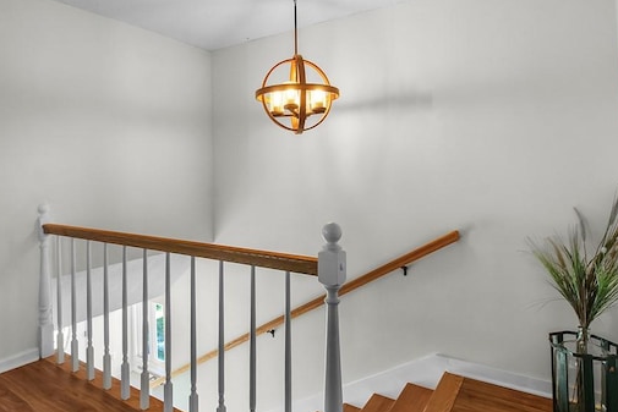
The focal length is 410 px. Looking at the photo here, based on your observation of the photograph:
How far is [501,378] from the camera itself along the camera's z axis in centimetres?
257

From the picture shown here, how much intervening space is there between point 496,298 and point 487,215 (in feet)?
1.66

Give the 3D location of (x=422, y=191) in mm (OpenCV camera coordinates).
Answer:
(750, -96, 2822)

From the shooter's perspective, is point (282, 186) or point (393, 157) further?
point (282, 186)

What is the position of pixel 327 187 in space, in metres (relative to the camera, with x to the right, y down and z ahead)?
(0.14, -0.14, 3.22)

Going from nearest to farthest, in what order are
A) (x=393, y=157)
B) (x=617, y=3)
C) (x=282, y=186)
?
(x=617, y=3) → (x=393, y=157) → (x=282, y=186)

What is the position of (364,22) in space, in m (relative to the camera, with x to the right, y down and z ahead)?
(0.39, -1.31, 3.01)

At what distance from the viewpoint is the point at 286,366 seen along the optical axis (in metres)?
1.57

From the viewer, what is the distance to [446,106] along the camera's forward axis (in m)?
2.73

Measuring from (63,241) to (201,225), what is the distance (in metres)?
1.24

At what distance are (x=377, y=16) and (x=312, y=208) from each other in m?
1.46

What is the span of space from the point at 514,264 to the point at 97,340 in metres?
4.81

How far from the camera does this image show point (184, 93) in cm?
358

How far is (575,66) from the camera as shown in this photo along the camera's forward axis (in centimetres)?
240

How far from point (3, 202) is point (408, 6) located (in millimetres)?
2875

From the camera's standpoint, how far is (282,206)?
3463 mm

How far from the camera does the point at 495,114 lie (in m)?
2.59

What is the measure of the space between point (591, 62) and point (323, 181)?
175cm

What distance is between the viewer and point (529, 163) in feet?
8.22

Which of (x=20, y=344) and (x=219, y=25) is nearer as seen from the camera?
(x=20, y=344)

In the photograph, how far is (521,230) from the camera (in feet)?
8.29

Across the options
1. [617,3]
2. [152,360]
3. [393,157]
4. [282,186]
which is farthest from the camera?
[152,360]
